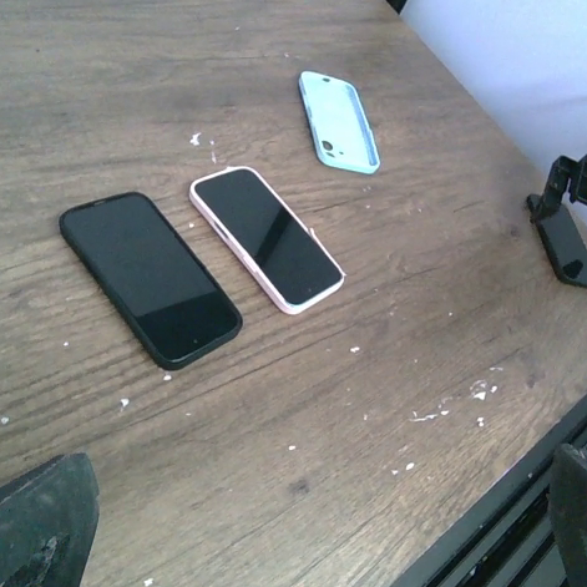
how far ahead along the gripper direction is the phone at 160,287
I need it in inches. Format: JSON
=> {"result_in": 10.5}
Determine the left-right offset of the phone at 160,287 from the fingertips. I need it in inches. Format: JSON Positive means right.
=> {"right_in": -4.7}
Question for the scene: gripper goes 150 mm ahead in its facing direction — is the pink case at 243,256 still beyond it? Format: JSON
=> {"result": true}
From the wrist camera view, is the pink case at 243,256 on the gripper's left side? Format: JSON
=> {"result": true}
